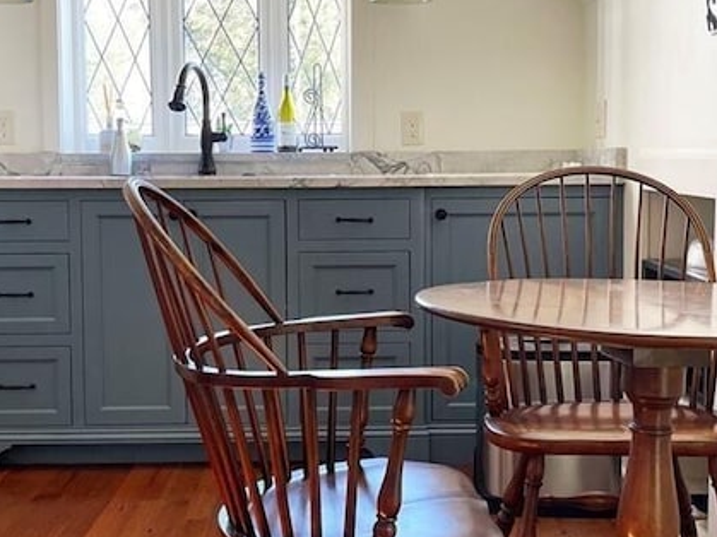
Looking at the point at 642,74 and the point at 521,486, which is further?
the point at 642,74

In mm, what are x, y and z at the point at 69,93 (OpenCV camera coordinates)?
(-1051, -637, 3571)

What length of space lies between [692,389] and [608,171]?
513 millimetres

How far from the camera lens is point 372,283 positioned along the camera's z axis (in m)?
3.07

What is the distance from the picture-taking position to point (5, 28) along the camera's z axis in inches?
136

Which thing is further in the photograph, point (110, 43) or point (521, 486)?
point (110, 43)

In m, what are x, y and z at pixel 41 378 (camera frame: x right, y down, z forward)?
(-0.98, 0.34, 3.08)

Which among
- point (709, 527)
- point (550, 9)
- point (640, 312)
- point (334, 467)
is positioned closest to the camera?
point (640, 312)

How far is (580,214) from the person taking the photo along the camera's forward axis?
121 inches

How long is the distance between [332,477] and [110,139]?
216 centimetres

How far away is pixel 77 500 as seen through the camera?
2.85 metres

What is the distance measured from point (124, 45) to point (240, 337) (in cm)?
259

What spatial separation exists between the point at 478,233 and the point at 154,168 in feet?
4.06

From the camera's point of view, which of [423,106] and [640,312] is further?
[423,106]

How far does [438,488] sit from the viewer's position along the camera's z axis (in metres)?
1.59

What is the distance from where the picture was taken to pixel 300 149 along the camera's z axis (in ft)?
11.8

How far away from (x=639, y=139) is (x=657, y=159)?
235 mm

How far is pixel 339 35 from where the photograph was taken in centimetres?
368

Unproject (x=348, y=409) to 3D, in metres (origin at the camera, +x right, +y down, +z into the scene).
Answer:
(-0.03, 0.44, 3.14)

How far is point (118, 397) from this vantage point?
10.1 feet

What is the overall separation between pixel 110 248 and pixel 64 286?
0.18 metres

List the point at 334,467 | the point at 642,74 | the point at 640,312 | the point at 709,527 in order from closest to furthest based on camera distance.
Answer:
the point at 640,312 < the point at 334,467 < the point at 709,527 < the point at 642,74

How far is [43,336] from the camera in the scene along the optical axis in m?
3.06
